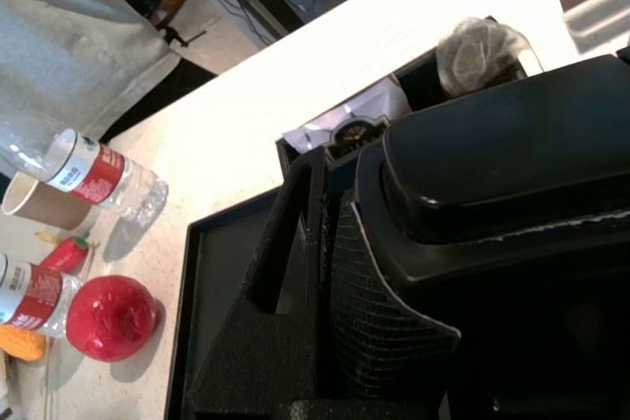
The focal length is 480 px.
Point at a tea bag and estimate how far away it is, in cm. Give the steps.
Position in the image: (477, 55)
Opposite edges: (436, 65), (526, 39)
Apparent size = √((526 − 436)² + (65 − 39)²) = 94 px
Real size ≈ 5.2 cm
Distance from the camera = focal length × real size / apparent size = 480 × 5.2 / 94 = 26.6 cm
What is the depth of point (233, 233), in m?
0.462
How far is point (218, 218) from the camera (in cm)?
47.1
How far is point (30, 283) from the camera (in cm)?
46.6
